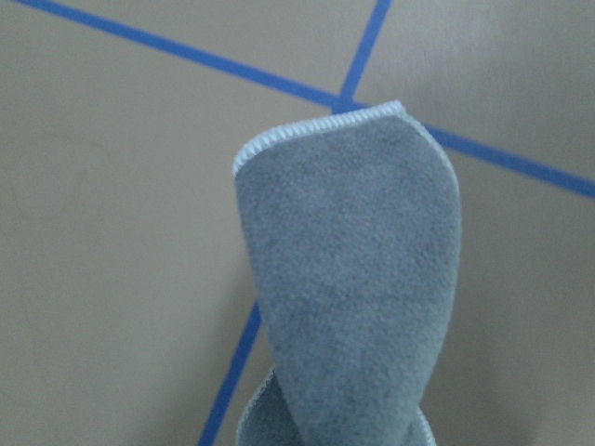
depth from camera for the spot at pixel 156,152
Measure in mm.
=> approximately 316 millimeters
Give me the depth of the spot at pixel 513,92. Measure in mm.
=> approximately 276 millimeters
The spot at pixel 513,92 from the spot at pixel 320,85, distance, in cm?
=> approximately 12.6 centimeters
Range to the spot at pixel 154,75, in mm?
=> approximately 323 millimeters
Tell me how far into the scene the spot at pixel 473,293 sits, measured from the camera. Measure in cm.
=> approximately 26.7 centimeters
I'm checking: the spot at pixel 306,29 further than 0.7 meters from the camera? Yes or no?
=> no
